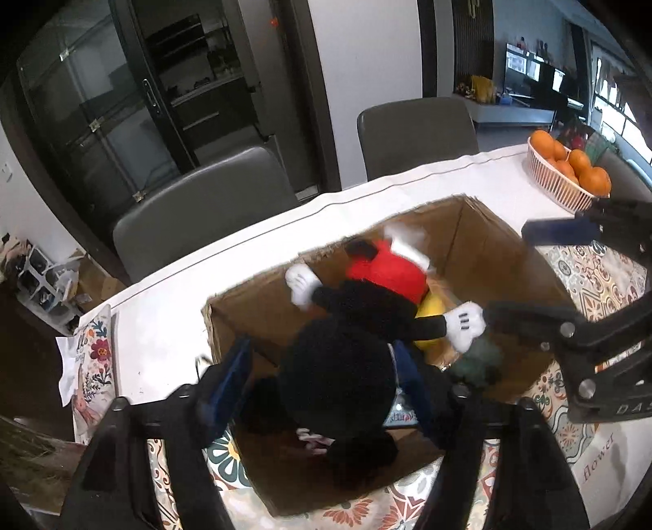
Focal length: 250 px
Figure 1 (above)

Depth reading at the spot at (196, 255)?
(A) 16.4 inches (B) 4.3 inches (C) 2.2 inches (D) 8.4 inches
A
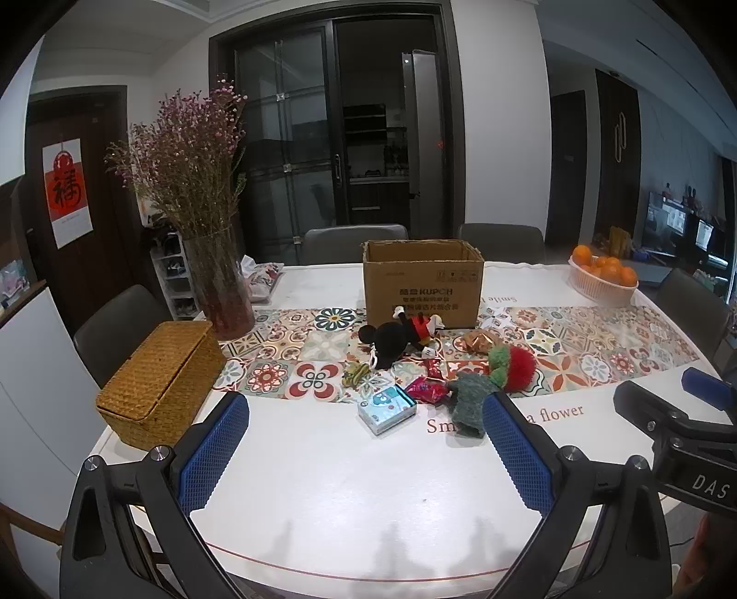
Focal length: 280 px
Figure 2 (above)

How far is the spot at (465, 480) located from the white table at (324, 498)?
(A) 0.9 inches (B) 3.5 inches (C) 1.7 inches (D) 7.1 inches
D
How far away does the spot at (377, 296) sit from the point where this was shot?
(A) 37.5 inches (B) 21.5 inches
B
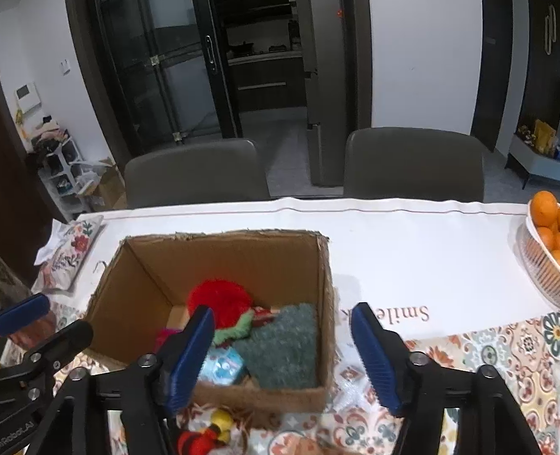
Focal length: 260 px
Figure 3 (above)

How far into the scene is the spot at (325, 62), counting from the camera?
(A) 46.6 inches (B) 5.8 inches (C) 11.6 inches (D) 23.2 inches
A
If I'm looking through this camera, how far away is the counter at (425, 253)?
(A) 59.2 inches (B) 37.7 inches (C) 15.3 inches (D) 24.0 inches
C
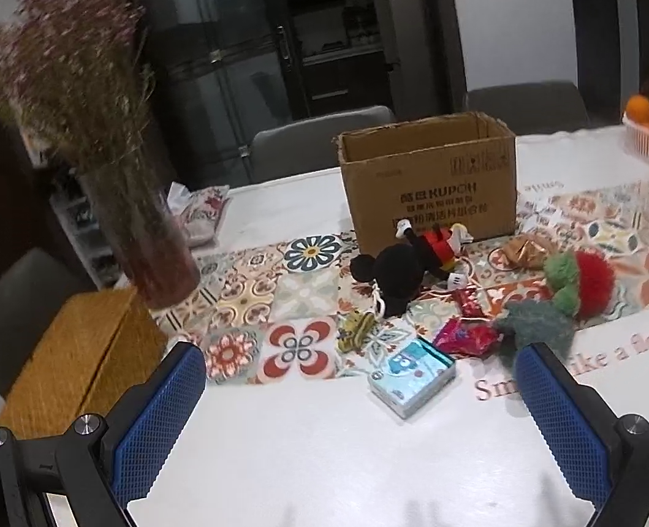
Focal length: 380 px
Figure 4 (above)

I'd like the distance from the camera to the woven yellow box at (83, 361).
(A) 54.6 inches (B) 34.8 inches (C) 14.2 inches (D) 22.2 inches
C
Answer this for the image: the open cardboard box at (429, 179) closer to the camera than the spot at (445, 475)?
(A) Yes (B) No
B
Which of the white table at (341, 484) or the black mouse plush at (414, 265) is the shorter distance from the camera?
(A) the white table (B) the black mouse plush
A
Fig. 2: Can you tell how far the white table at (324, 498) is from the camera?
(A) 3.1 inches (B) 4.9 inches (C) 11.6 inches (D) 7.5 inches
C
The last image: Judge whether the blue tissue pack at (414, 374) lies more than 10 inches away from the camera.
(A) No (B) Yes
B
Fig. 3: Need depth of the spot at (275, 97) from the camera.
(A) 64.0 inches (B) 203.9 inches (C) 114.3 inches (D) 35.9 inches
C
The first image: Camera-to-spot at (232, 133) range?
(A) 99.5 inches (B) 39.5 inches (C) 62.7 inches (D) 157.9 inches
A
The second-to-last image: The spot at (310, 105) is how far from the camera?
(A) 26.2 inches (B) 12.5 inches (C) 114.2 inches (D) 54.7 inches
D
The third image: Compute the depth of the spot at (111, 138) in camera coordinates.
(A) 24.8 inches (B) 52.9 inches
B
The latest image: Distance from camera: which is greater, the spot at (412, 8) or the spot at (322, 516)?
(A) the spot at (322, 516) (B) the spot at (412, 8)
B
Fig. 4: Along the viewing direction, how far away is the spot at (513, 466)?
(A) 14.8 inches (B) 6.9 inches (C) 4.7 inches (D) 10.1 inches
D
